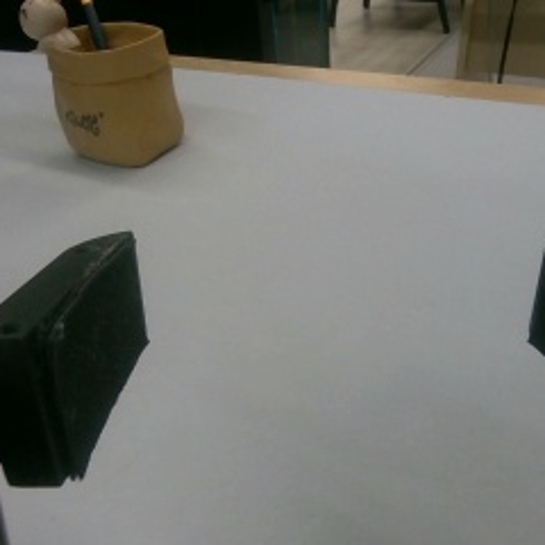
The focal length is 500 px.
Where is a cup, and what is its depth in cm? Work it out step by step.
Pixel: (116, 96)
Edge pixels: (55, 107), (173, 83)
Size in pixels = sqrt((173 - 55)^2 + (107 - 83)^2) = 120 px
Physical size: about 8.0 cm
Distance = focal length * physical size / size in pixels = 500 * 8.0 / 120 = 33.3 cm
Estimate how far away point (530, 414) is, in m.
0.169
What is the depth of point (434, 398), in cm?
17.7
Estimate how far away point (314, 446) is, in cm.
16.7
